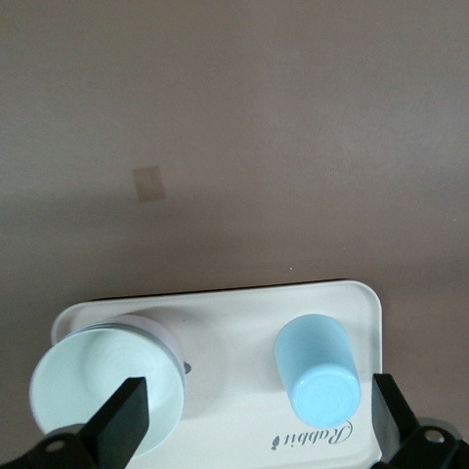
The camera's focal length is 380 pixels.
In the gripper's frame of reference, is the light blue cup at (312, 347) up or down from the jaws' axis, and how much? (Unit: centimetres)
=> The gripper should go 4.3 centimetres down.
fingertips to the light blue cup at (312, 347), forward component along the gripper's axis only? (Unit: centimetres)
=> Still 15.3 centimetres.
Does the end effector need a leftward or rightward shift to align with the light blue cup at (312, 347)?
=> Right, I think.
